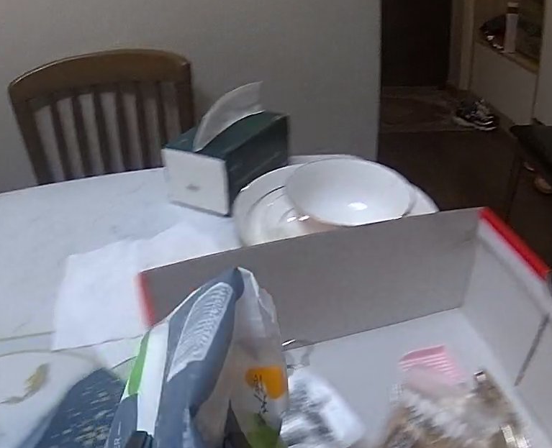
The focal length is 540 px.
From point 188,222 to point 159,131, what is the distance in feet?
2.436

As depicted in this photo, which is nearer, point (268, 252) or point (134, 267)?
point (268, 252)

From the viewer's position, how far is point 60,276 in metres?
0.524

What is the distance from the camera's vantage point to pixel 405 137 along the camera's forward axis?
2618 millimetres

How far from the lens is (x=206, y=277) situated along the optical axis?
1.214 feet

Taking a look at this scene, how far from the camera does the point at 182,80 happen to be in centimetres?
116.0

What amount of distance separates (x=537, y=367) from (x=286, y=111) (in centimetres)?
111.8

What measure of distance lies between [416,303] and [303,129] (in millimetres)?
1034

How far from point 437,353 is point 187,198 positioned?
1.102ft

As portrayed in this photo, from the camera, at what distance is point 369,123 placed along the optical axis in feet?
4.809

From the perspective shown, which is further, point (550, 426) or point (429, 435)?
point (550, 426)

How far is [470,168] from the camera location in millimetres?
2354

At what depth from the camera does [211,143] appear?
59.2cm

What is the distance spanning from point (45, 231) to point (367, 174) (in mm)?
372

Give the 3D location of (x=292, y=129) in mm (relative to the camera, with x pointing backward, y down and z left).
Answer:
(-1433, -254, -48)

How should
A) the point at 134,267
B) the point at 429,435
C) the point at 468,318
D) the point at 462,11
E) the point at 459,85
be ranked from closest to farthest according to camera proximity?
the point at 429,435, the point at 468,318, the point at 134,267, the point at 462,11, the point at 459,85

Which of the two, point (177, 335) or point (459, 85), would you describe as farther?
point (459, 85)

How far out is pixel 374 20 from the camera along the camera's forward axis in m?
1.307

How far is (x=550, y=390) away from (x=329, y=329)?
18.8 cm

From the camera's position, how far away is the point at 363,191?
20.06 inches

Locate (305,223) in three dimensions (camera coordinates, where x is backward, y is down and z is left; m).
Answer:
(-0.455, -0.001, -0.025)

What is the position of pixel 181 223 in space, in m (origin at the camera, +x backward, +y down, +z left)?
(-0.595, -0.001, 0.105)

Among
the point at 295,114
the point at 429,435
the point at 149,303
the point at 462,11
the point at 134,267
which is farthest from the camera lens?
the point at 462,11
